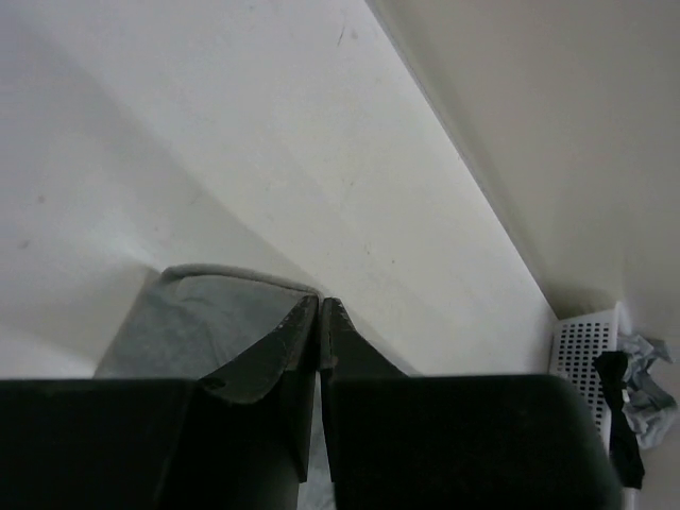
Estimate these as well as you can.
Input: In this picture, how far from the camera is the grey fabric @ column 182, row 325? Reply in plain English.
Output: The estimated depth of the grey fabric @ column 182, row 325 from the camera is 26 cm.
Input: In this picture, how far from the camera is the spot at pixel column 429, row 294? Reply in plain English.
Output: The estimated depth of the spot at pixel column 429, row 294 from the camera is 46 cm.
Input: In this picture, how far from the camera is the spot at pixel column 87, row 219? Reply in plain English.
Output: The estimated depth of the spot at pixel column 87, row 219 from the camera is 22 cm.
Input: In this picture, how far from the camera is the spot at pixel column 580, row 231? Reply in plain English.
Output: The estimated depth of the spot at pixel column 580, row 231 from the camera is 61 cm.
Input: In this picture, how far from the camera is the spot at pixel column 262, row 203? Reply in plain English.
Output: The estimated depth of the spot at pixel column 262, row 203 from the camera is 31 cm.
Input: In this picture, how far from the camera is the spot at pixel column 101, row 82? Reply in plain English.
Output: The estimated depth of the spot at pixel column 101, row 82 from the camera is 23 cm.
